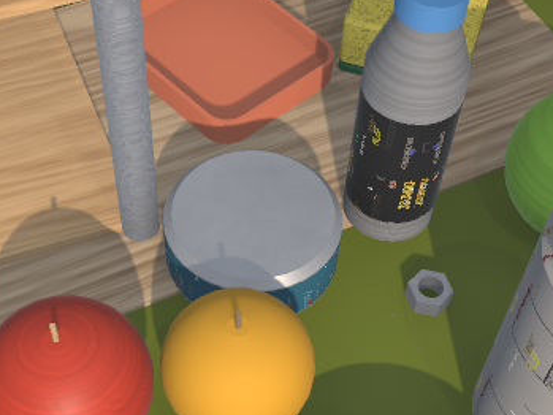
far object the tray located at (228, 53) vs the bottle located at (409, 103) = the tray
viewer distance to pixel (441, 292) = 48.4 cm
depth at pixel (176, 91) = 54.3 cm
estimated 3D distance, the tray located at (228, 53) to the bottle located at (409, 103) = 17.9 cm
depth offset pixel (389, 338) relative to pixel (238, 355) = 7.8 cm
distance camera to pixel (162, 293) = 47.9 cm
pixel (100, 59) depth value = 41.0 cm
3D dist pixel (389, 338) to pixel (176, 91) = 18.0 cm
